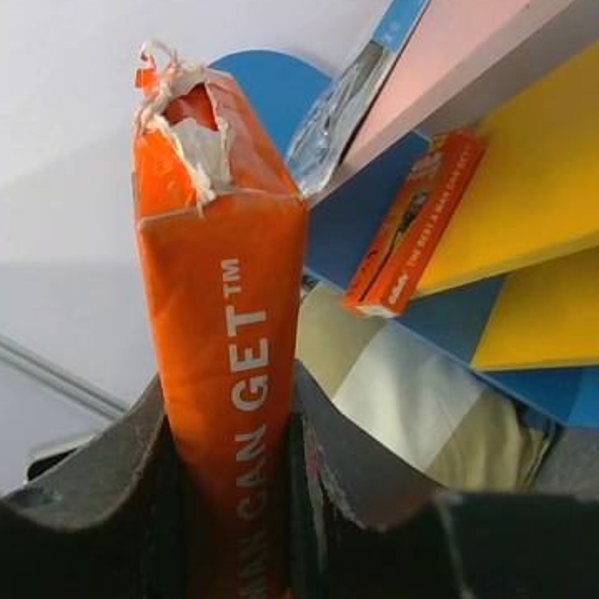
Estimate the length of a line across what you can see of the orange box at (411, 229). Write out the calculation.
Real span: about 19.4 cm
Opposite edges: (368, 314), (463, 129)
Apparent span = sqrt((463 - 368)^2 + (314 - 129)^2) = 208 px
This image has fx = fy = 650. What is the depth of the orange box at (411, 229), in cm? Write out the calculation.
Distance from the camera = focal length * real span / apparent span = 650 * 19.4 / 208 = 60.6 cm
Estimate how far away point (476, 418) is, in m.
0.722
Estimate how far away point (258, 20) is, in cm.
69.2
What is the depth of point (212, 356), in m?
0.094
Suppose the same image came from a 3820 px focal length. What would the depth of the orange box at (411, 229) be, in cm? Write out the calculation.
Distance from the camera = focal length * real span / apparent span = 3820 * 19.4 / 208 = 356.3 cm
